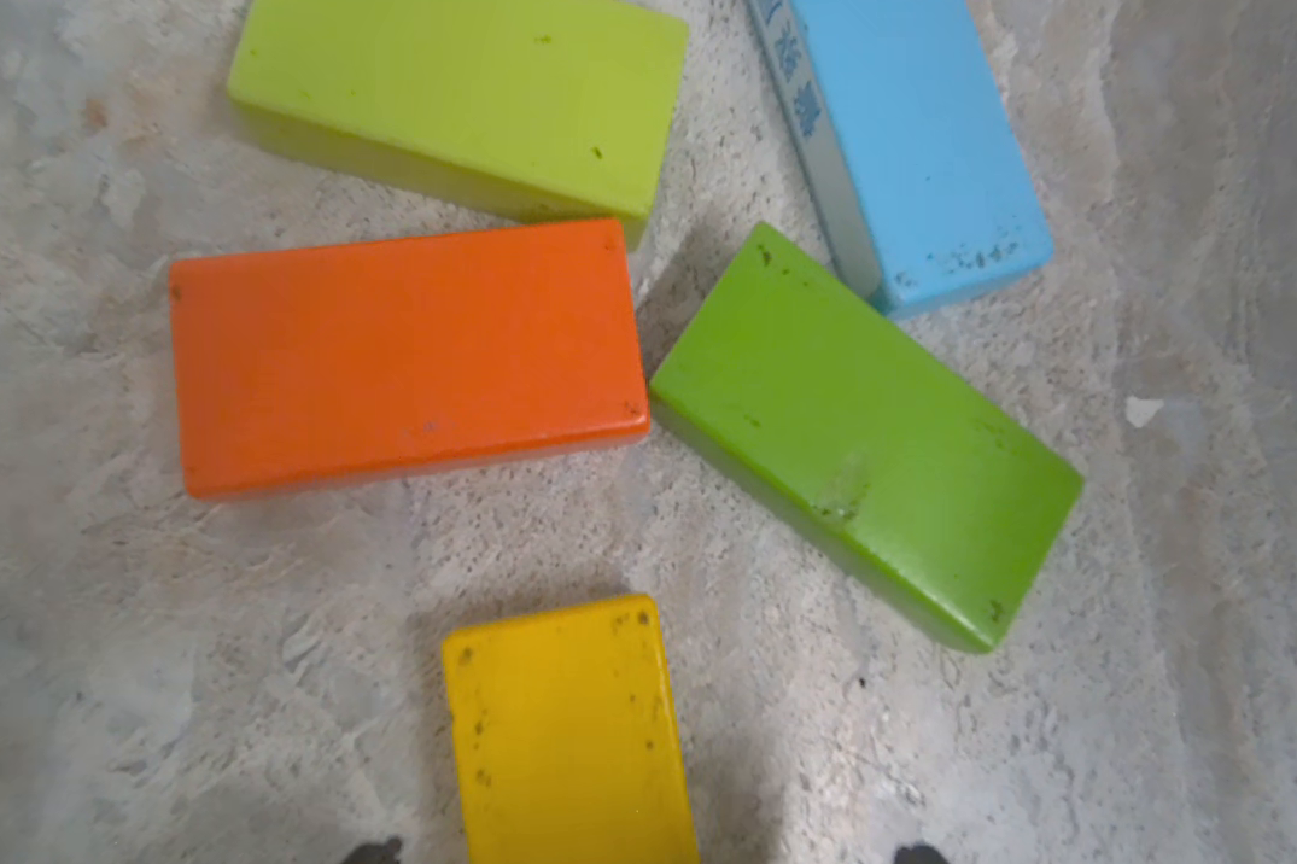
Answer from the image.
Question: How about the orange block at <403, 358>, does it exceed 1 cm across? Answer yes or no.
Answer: yes

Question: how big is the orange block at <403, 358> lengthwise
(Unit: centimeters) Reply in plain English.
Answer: The longest side of the orange block at <403, 358> is approximately 5.6 cm.

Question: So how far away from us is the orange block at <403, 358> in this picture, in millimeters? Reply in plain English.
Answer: The z-distance from the camera to the orange block at <403, 358> is 102 mm.

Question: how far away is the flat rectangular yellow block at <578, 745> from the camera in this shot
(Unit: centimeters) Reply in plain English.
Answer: The flat rectangular yellow block at <578, 745> lies at roughly 9.9 cm from the camera.

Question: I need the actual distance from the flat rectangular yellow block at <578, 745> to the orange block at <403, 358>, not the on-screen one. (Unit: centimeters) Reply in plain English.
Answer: A string stretched from the flat rectangular yellow block at <578, 745> to the orange block at <403, 358> would measure 5.0 cm.

